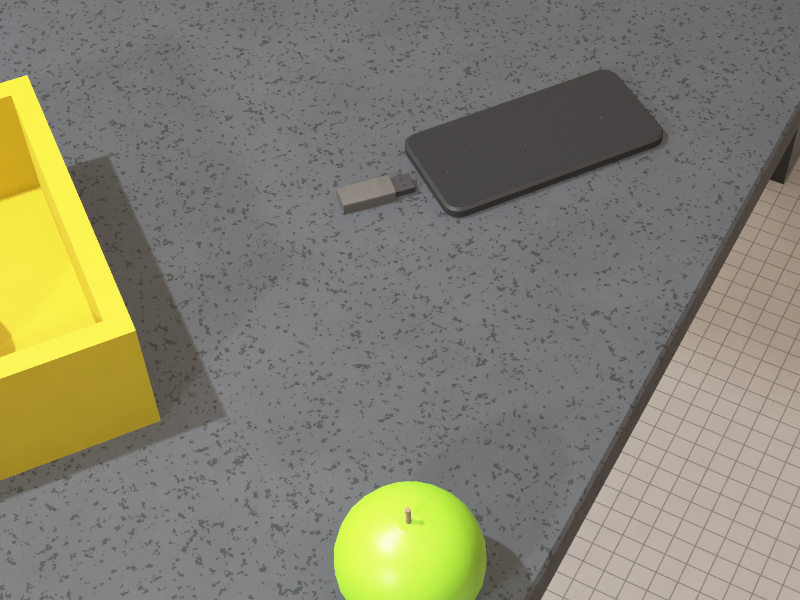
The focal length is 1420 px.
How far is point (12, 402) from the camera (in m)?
0.672
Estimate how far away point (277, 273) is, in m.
0.792
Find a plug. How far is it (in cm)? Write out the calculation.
Pixel: (373, 192)
Edges: (339, 201), (412, 182)
Size in the image = sqrt((412 - 339)^2 + (201 - 182)^2) = 75 px
True size: about 4.5 cm
Distance from the camera = focal length * true size / size in the image = 1420 * 4.5 / 75 = 85.2 cm
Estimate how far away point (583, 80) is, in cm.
87.3
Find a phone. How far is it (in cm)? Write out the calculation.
Pixel: (532, 142)
Edges: (423, 180), (642, 104)
Size in the image = sqrt((642 - 423)^2 + (180 - 104)^2) = 232 px
True size: about 14.5 cm
Distance from the camera = focal length * true size / size in the image = 1420 * 14.5 / 232 = 88.8 cm
